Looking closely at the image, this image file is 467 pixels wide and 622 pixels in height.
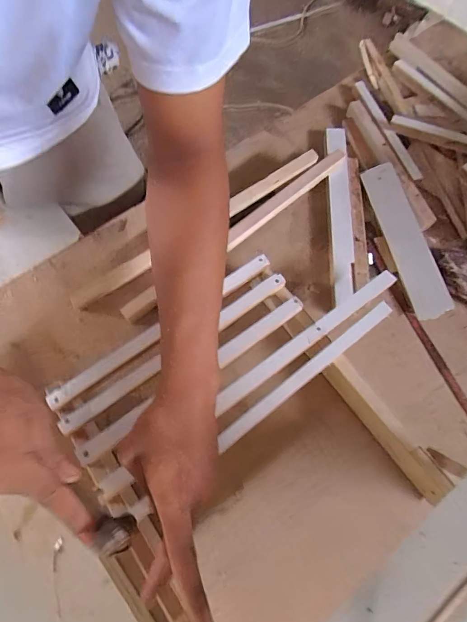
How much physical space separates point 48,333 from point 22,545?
0.230 metres

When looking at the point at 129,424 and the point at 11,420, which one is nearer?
the point at 11,420

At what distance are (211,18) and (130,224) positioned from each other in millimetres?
311

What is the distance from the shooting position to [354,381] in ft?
1.323

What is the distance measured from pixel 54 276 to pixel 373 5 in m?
2.566

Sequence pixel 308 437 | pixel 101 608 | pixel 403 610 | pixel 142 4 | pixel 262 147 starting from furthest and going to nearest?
pixel 262 147 → pixel 308 437 → pixel 101 608 → pixel 403 610 → pixel 142 4

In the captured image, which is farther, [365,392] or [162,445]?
[365,392]

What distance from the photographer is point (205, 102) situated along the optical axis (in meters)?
0.314

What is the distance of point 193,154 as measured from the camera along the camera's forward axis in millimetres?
329

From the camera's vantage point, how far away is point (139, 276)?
19.43 inches

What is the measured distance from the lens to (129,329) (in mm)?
476

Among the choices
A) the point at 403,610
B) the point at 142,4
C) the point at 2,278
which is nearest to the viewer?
the point at 142,4

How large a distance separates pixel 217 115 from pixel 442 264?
1.220ft

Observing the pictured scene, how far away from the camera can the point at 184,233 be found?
33.9cm

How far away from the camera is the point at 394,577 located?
11.99 inches

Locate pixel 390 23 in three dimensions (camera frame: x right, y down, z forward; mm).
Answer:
(883, -1615, 2019)

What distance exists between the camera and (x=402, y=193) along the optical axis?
0.536 m

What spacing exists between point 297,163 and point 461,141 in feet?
0.905

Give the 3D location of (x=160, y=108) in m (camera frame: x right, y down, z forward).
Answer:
(-0.064, -0.178, 0.316)

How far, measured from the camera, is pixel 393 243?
0.520 m

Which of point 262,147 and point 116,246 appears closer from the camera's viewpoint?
point 116,246

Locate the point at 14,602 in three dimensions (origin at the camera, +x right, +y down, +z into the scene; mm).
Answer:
(-205, 273, 337)

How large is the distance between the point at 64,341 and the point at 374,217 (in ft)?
1.549
